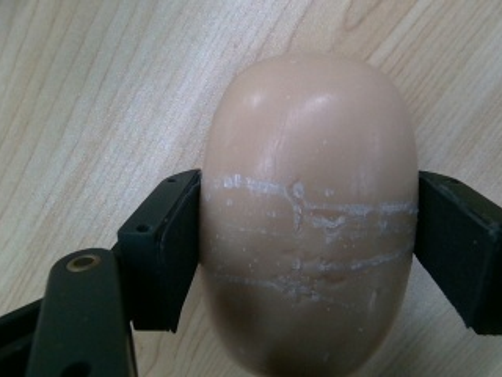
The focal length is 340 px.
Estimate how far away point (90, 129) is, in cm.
10.7
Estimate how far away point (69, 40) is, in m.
0.103
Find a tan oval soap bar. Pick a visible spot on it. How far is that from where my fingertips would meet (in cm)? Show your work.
Where the fingertips would meet: pixel (302, 211), depth: about 11.4 cm
Tan oval soap bar: pixel (311, 178), depth: about 6.9 cm
Ahead = object depth - fingertip depth = 6.9 - 11.4 = -4.5 cm
Right of the fingertips: about -0.2 cm
Down from the fingertips: about -1.0 cm
Distance = sqrt(ahead^2 + right^2 + down^2) = sqrt((-4.5)^2 + (-0.2)^2 + (-1.0)^2) = 4.6 cm
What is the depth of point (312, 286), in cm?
7.2
